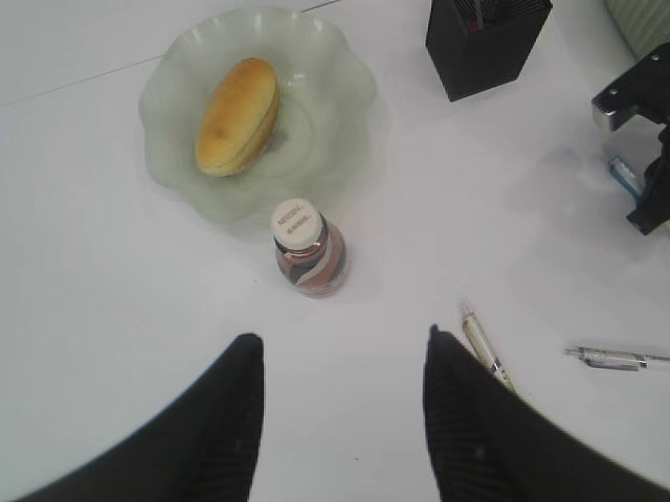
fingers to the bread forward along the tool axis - 0.364 m
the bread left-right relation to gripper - left
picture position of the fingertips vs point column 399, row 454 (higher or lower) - higher
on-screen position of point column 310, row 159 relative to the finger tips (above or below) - above
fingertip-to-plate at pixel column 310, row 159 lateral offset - left: 0.030 m
